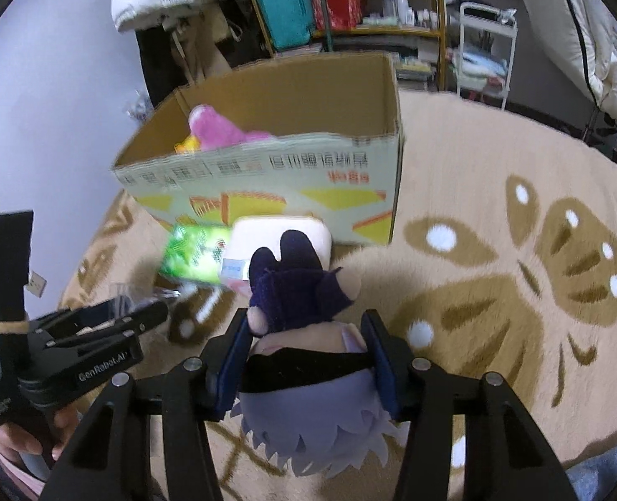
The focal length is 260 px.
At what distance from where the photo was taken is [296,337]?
3.89 inches

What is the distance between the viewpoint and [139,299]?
0.185 m

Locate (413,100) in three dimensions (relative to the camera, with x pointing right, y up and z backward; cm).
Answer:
(16.7, 23.6, -33.2)

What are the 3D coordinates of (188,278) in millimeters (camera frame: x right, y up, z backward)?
(-106, -25, -209)

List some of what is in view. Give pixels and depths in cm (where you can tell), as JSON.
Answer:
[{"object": "open cardboard box", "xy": [266, 172], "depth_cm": 15.5}, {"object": "white cart", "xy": [487, 51]}, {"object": "green tissue pack", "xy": [195, 251], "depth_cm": 21.4}, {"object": "pink swirl-roll plush", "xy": [219, 129], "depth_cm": 19.2}, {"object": "doll", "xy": [308, 372], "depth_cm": 8.5}]

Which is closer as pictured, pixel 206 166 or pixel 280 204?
pixel 206 166

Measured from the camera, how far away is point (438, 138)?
0.896 feet

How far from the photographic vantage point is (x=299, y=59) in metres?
0.201

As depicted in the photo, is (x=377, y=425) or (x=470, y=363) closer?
(x=377, y=425)

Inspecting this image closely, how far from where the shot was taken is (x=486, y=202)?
21.2cm

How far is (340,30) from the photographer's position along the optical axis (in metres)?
0.681

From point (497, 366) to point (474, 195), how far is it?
6.52 inches

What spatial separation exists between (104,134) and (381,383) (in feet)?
4.233

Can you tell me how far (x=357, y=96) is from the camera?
227 millimetres

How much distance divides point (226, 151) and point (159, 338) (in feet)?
0.630

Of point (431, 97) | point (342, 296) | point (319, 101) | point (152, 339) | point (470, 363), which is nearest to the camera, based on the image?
point (342, 296)

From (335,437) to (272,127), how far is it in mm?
306

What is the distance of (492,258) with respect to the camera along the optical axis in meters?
0.184
